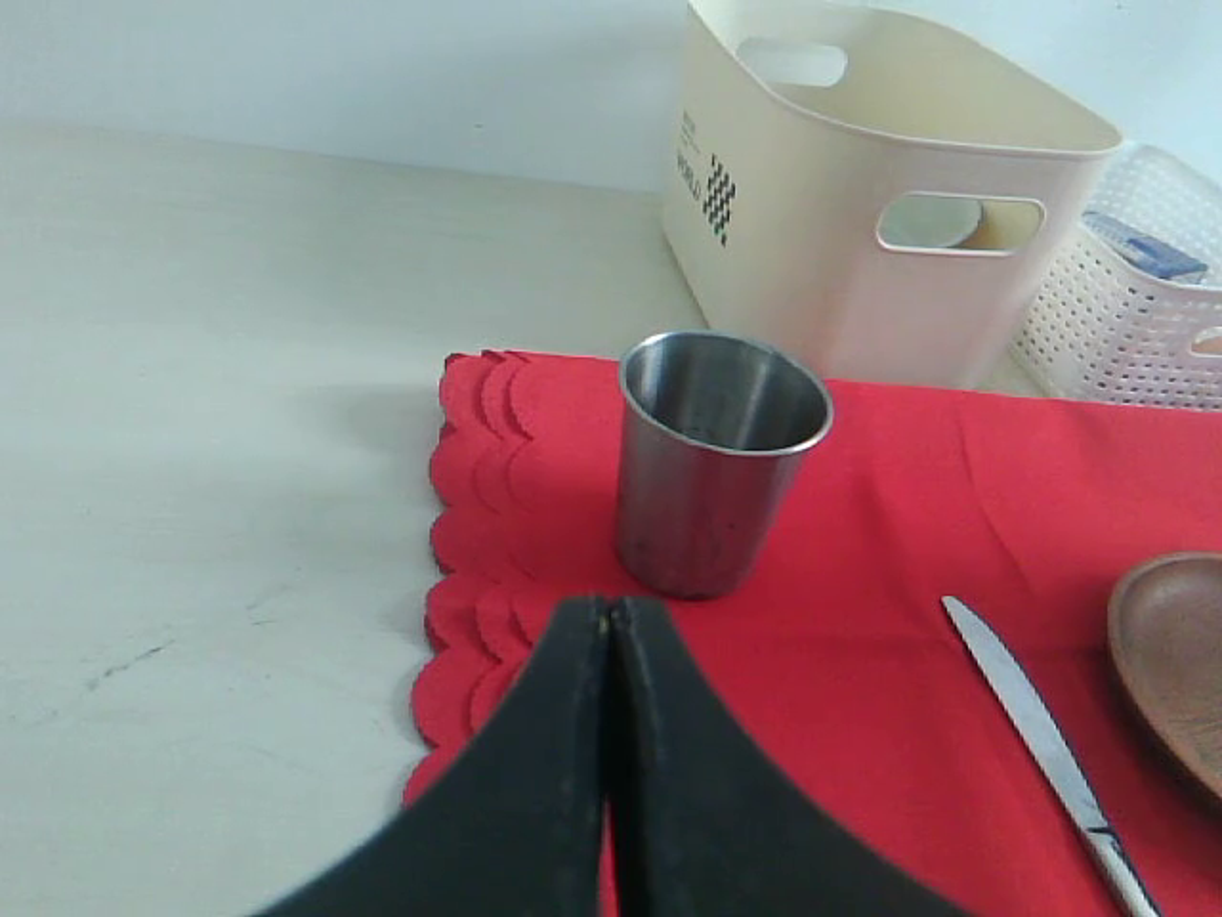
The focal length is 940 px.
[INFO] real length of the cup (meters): 0.10
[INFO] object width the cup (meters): 0.06
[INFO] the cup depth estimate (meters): 0.36
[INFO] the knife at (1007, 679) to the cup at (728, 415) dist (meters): 0.14
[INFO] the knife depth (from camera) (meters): 0.35
